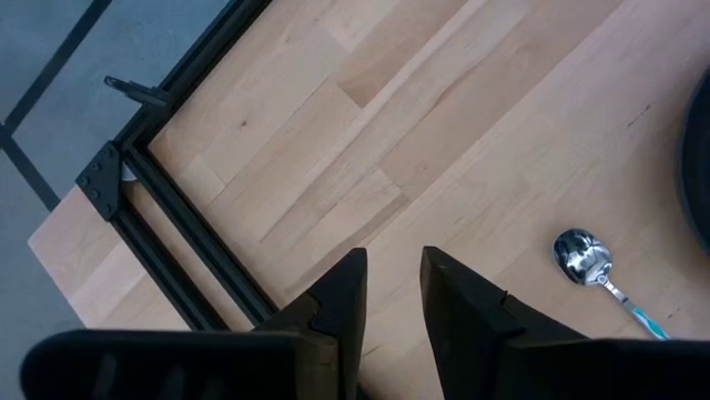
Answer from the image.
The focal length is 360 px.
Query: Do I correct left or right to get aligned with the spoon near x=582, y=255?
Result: right
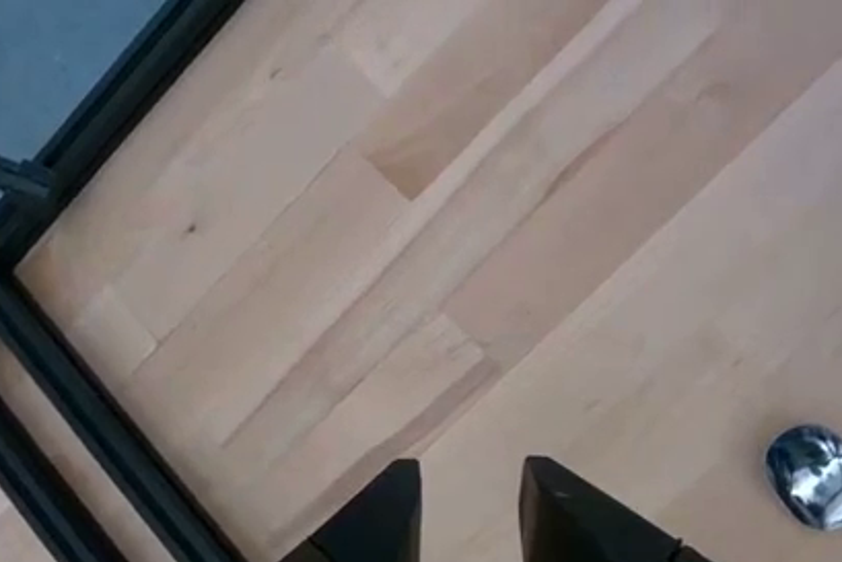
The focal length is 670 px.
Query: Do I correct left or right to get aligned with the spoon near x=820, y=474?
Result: right
